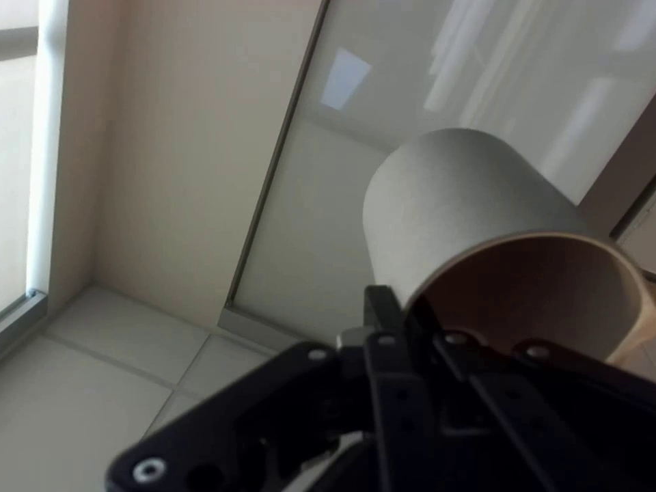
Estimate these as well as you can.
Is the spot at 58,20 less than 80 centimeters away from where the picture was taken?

nope

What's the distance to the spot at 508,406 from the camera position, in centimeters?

roughly 9 centimeters

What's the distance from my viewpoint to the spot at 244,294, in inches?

roughly 66 inches

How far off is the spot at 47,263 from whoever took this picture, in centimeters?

roughly 145 centimeters

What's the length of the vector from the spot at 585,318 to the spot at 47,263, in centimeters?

roughly 157 centimeters

